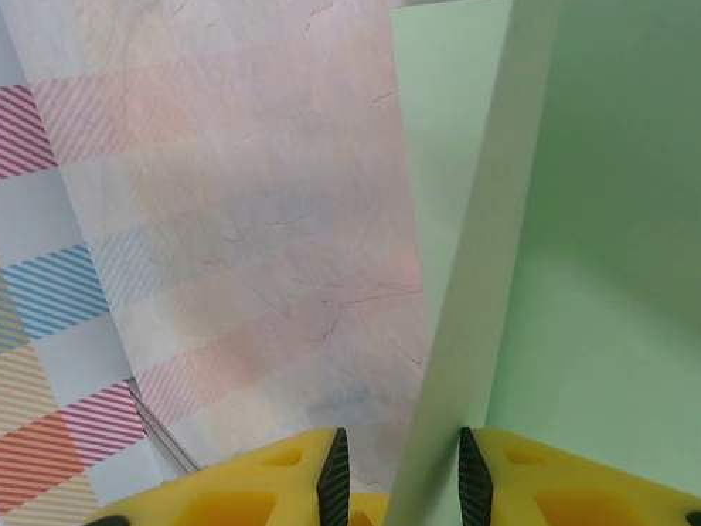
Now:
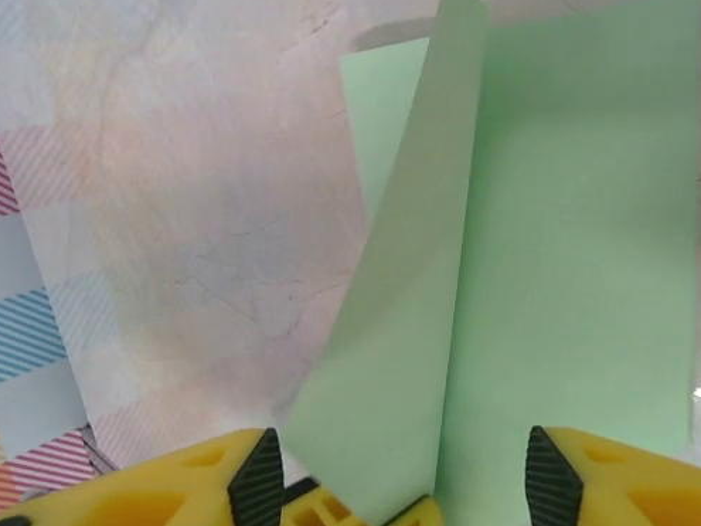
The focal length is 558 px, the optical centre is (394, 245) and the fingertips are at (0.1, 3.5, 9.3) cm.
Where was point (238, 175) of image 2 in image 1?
[266, 159]
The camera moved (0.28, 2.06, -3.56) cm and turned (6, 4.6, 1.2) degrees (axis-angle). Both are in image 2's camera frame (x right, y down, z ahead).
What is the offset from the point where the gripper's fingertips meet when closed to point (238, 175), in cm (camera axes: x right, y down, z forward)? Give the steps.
Match in image 1: (266, 159)
Lens distortion: small
With the camera's turn undone = (266, 159) rotated by (-6, -4.6, -1.2) degrees = (218, 220)
Disparity in y = 220 - 175 = 45 px
Pixels from centre = 220 - 245 = -25 px
Depth = (focal length * move down - pixels from centre * move ahead) / disparity = (558 * 2.06 - (-25) * (-3.56)) / 45 = (1149.48 - 89) / 45 = 1060.48 / 45 = 23.6 cm
Right of the camera = (x - centre x) * depth / focal length = (238 - 394) * 23.6 / 558 = -6.6 cm
Down from the camera = (y - centre y) * depth / focal length = (175 - 245) * 23.6 / 558 = -3.0 cm
From the fingertips = (right, down, depth) - fingertips = (-6.6, -3.0, 23.6) - (0.1, 3.5, 9.3) = (-6.7, -6.5, 14.3) cm
If I closed now, would that point be between the fingertips? no
